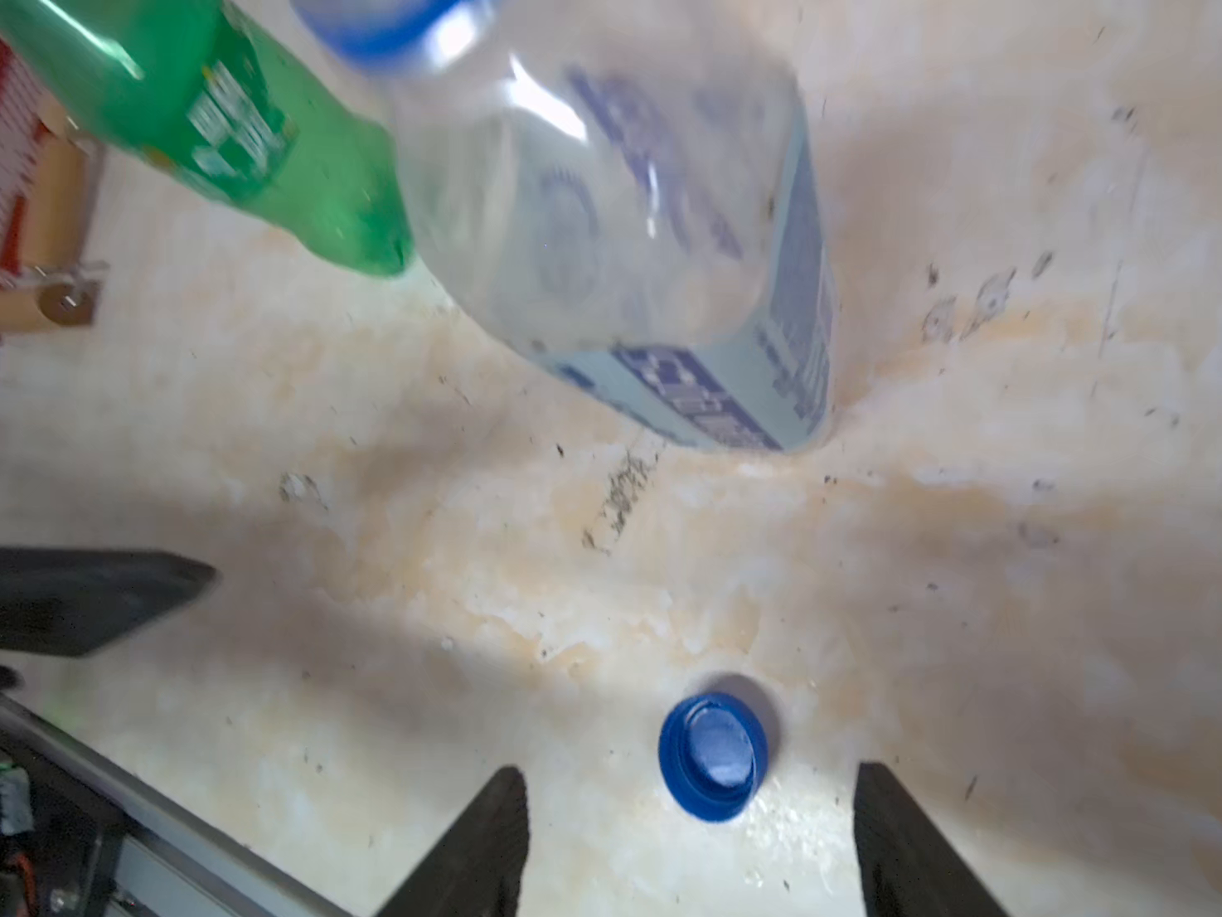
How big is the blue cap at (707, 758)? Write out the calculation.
True size: about 3.5 cm
Edges: (672, 794), (753, 713)
Apparent size = sqrt((753 - 672)^2 + (794 - 713)^2) = 115 px
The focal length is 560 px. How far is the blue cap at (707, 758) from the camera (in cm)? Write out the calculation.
Depth = focal length * true size / apparent size = 560 * 3.5 / 115 = 17.0 cm
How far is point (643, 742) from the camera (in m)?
0.188
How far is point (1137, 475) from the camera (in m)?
0.147
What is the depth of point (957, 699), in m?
0.155
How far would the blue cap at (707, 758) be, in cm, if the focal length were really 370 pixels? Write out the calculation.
Depth = focal length * true size / apparent size = 370 * 3.5 / 115 = 11.3 cm
